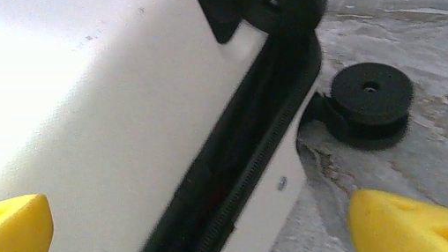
Were the black caster wheel at (364,113) exchanged with an item placed at the very middle of the picture, in which direction, left or right, would the black caster wheel at (364,113) be carried?
1) right 2) left
=> 2
Would the black caster wheel at (364,113) get closer to the centre if the camera's view shifted left?
1) no 2) yes
=> 1
